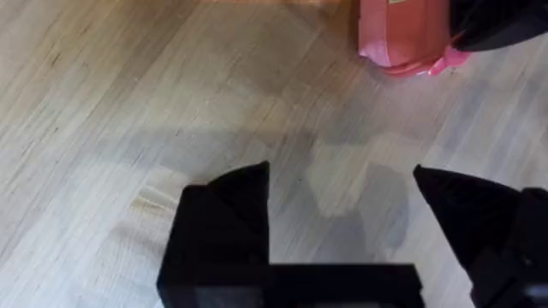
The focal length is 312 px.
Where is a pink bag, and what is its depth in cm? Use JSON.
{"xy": [403, 35], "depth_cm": 22.4}
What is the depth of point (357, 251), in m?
0.25
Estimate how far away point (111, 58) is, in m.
0.23
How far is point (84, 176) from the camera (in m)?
0.22
